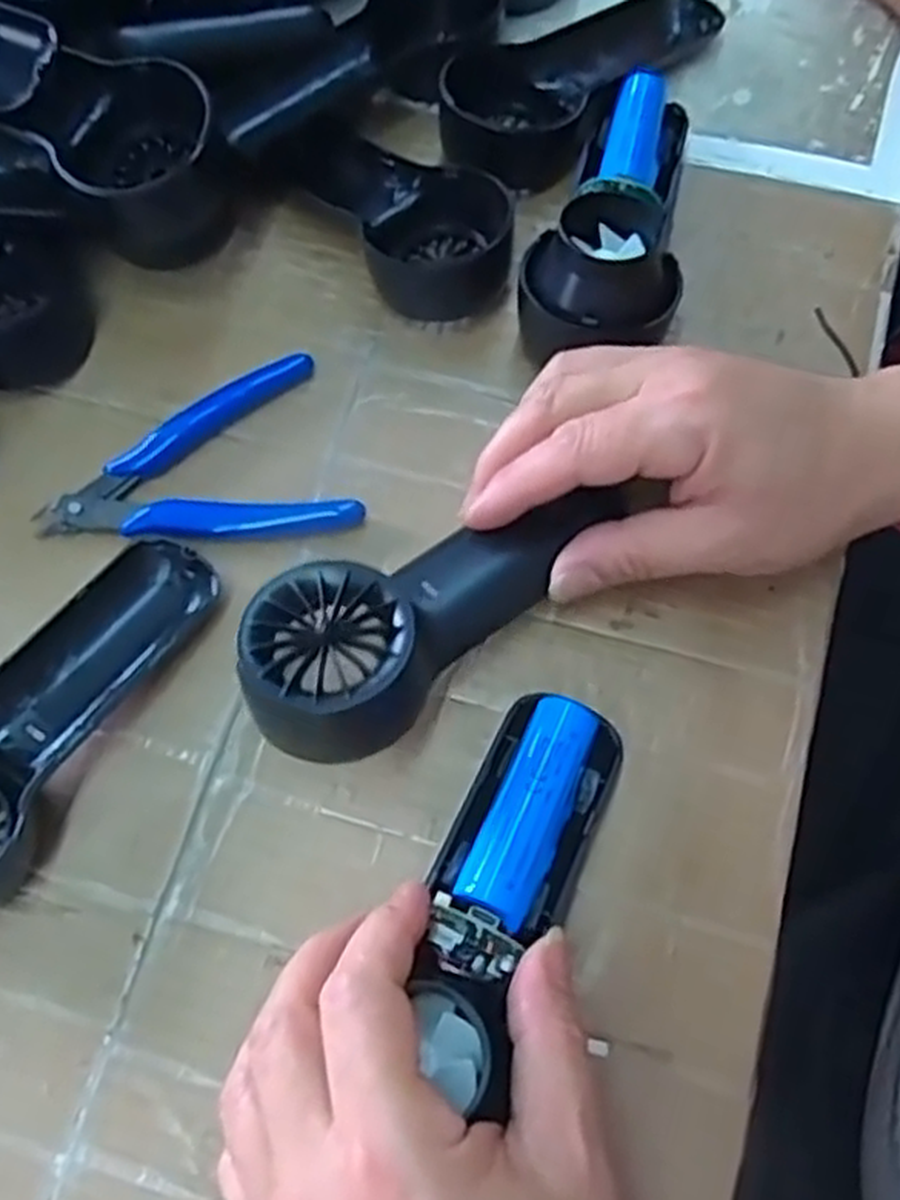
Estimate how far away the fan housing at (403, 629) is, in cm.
31.2
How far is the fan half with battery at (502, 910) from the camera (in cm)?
28.9
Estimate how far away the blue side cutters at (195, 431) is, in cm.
36.7
